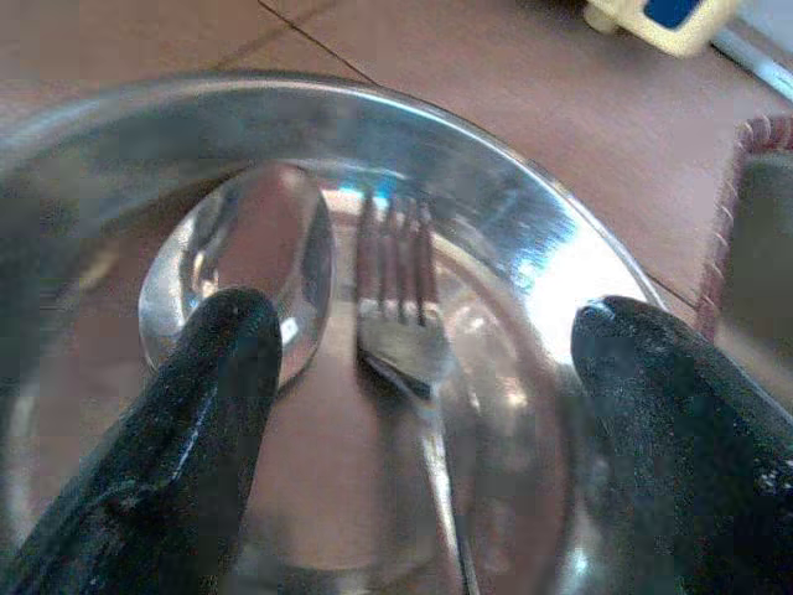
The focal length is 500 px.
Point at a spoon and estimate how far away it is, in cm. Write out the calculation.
Pixel: (260, 234)
Edges: (156, 257), (331, 281)
Apparent size = √((331 - 156)² + (281 - 257)²) = 177 px
Actual size ≈ 4.4 cm
Distance from the camera = focal length × actual size / apparent size = 500 × 4.4 / 177 = 12.4 cm
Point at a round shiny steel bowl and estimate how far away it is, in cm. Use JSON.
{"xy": [100, 176], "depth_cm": 12.1}
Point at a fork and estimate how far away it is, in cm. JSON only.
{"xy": [403, 343], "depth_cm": 13.7}
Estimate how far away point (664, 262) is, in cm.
20.4
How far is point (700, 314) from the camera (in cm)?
19.5
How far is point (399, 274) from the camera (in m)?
0.146
